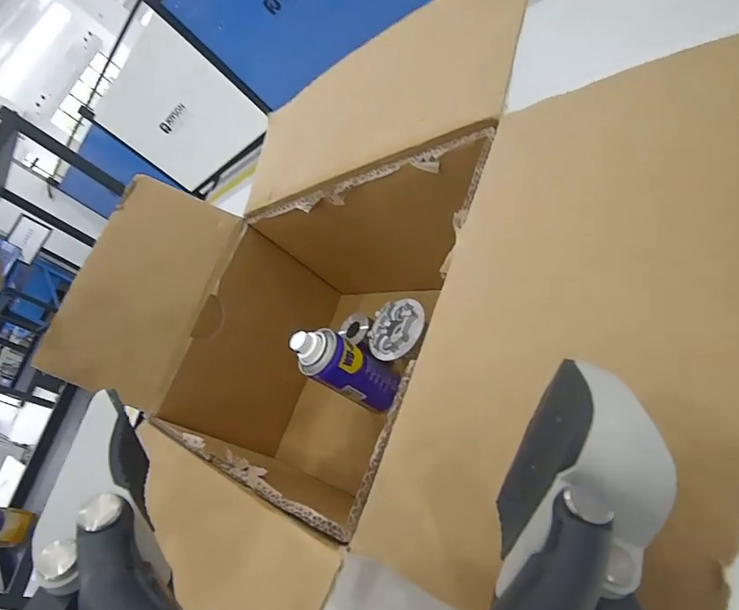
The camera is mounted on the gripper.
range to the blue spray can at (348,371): 35.6 centimeters
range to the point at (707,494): 11.6 centimeters
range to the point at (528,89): 160.6 centimeters
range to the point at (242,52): 275.6 centimeters
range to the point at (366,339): 39.6 centimeters
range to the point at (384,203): 34.7 centimeters
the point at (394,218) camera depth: 36.0 centimeters
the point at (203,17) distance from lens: 258.4 centimeters
